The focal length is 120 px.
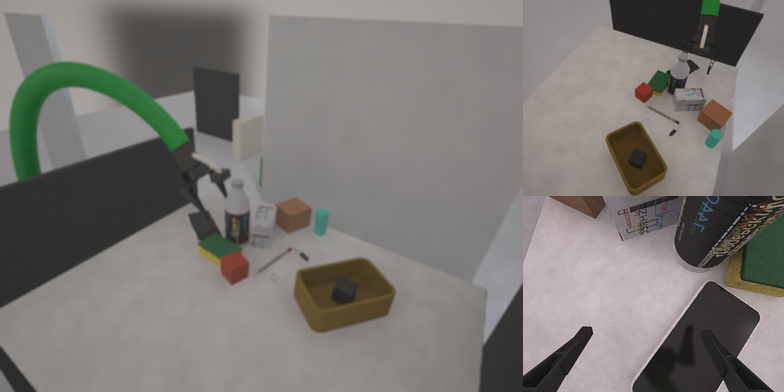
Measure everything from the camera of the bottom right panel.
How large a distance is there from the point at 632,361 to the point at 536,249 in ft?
0.616

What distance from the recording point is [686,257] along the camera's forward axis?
0.126 meters

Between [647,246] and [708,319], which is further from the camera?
[647,246]

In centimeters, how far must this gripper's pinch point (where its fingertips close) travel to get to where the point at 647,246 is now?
10.8

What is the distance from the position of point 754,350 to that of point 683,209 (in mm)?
158

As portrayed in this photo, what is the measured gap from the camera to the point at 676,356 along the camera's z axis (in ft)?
0.405

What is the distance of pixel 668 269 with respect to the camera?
0.491 ft

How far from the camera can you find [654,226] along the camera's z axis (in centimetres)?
15.2

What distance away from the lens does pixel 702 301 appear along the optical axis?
0.437 feet

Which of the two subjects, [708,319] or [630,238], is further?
[630,238]

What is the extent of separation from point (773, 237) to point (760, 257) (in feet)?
0.089

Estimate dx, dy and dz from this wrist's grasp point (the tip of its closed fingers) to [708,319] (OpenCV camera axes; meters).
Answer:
(0.064, -0.004, 0.027)

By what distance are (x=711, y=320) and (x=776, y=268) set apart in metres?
0.078

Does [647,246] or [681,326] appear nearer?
[681,326]

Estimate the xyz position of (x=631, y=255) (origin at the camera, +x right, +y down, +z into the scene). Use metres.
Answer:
(-0.028, -0.050, 0.154)

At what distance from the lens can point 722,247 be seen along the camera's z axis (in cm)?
9.4

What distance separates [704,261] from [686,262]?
0.022 metres

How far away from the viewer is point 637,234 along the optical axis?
0.153 meters

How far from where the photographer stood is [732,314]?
0.130 metres

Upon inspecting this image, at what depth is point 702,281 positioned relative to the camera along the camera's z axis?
146 millimetres

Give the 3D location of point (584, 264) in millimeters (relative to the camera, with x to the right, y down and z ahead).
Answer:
(-88, -37, 153)

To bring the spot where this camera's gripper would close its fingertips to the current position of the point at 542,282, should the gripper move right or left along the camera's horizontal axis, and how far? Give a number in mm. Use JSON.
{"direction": "left", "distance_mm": 133}

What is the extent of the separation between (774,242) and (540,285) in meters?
0.265

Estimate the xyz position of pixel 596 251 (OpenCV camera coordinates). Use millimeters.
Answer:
(-74, -55, 156)
